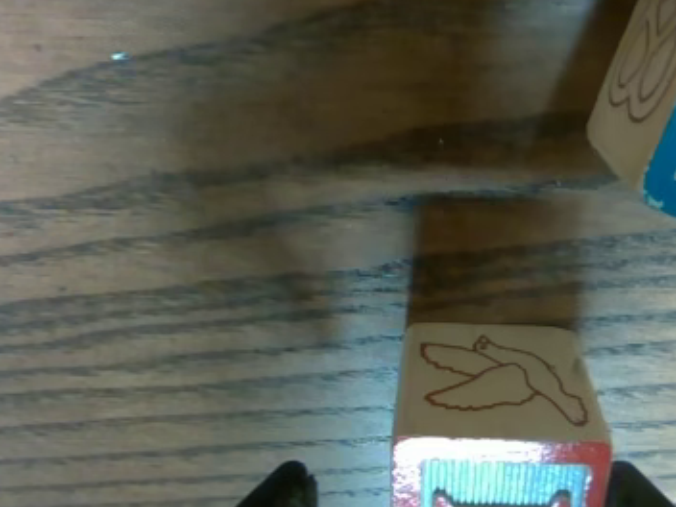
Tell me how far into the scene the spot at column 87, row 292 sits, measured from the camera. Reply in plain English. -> Maybe 117 millimetres.
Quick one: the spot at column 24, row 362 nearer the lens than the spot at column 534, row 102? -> nope
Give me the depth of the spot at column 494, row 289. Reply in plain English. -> Its depth is about 103 millimetres.
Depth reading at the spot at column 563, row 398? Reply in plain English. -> Estimated at 87 millimetres.
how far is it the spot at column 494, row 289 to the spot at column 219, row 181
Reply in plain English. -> Approximately 48 millimetres.
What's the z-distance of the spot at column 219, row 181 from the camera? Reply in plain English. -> Around 104 millimetres.
